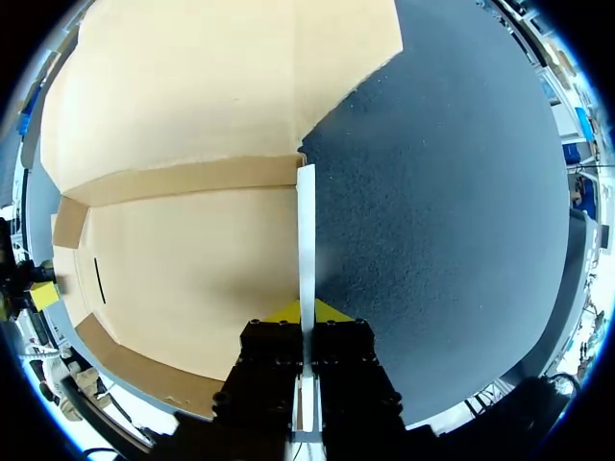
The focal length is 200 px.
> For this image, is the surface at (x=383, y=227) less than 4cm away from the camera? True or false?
False
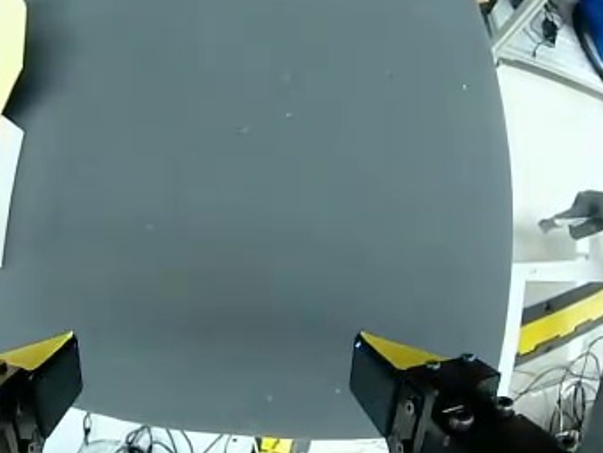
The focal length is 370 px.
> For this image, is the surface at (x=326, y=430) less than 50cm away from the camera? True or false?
True
